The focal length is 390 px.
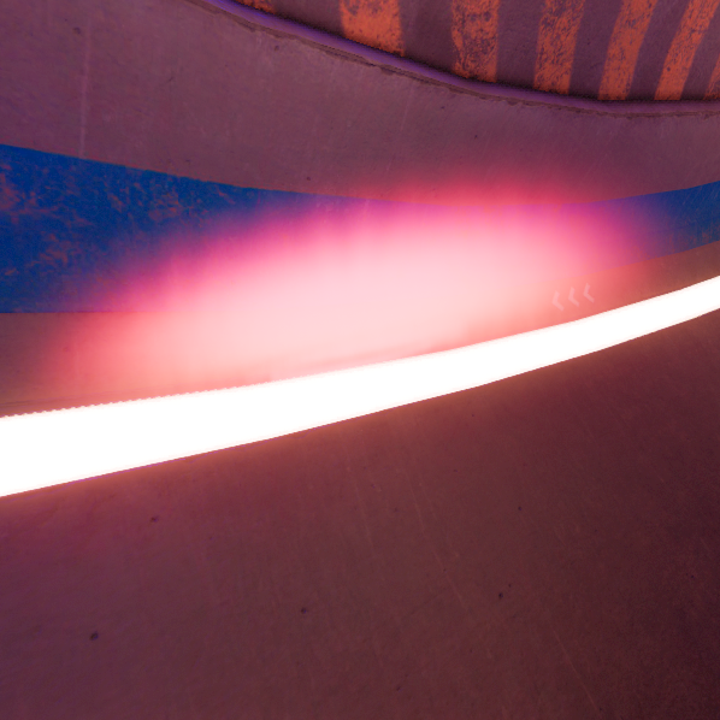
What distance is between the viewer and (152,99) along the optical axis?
12.7 feet

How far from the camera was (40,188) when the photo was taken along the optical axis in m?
3.70

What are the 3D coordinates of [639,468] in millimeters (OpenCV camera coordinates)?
(5032, 1964, 7022)

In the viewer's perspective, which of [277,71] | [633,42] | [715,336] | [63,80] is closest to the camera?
[63,80]

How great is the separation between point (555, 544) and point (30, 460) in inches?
264

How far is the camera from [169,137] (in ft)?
13.5

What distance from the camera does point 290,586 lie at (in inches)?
161

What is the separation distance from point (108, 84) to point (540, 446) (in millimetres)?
7460

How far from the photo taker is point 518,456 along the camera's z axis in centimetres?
638

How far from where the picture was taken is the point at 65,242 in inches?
155

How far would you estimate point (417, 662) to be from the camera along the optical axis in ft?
13.7

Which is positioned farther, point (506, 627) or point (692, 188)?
point (692, 188)

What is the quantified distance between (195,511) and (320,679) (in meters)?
2.05

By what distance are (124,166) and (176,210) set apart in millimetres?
623

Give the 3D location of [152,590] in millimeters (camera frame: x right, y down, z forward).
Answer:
(-1920, 2130, 3531)

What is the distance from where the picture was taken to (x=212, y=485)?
424 centimetres

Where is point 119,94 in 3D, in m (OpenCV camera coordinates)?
(-2.34, -2.58, 3.71)

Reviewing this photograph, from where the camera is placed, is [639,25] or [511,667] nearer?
[511,667]

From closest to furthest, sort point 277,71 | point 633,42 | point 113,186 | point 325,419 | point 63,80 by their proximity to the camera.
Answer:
point 63,80 → point 113,186 → point 277,71 → point 325,419 → point 633,42

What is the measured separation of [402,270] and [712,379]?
7838mm

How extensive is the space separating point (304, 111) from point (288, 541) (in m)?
5.08

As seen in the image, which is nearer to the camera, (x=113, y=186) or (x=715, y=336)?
(x=113, y=186)

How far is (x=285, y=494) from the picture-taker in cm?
461
